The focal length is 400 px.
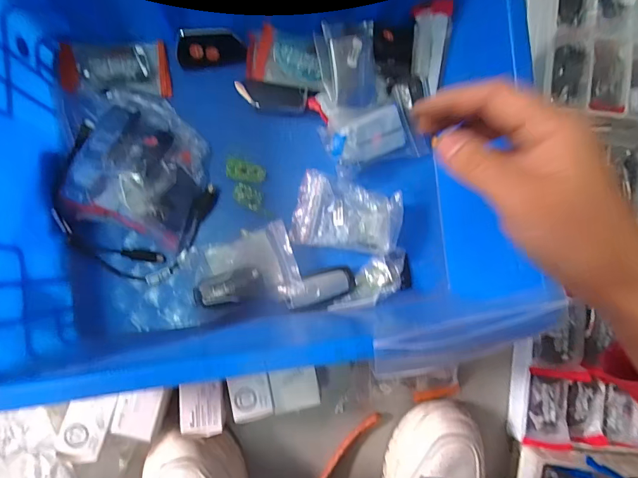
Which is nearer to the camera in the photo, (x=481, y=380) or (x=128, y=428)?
(x=128, y=428)

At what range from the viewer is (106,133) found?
0.379m

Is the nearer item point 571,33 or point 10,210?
point 10,210

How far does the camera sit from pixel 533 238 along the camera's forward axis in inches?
6.92

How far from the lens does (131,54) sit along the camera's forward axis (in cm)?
40.0

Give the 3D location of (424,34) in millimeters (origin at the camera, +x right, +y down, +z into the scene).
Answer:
(104, -203, 398)

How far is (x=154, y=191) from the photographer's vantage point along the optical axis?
379 millimetres

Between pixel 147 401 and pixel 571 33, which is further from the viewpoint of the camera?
pixel 571 33

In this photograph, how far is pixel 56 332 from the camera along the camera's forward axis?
364 millimetres

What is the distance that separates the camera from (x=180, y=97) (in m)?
0.415

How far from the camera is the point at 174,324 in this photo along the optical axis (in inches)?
15.62

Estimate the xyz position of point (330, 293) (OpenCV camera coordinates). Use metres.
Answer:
(0.011, 0.057, 0.415)

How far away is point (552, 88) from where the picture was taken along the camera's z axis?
42.6 centimetres

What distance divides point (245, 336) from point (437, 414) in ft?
0.677

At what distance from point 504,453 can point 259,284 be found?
0.332 metres

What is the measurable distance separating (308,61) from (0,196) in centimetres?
29.2

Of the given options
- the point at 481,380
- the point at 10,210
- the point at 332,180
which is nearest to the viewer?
the point at 10,210

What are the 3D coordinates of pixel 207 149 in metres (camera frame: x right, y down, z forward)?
(-0.115, -0.092, 0.415)

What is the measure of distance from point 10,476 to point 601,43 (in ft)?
2.335

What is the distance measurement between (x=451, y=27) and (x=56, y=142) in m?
0.396

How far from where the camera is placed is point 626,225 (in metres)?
0.161

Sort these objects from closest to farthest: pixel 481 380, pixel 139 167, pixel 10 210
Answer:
1. pixel 10 210
2. pixel 139 167
3. pixel 481 380

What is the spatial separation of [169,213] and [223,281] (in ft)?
0.280
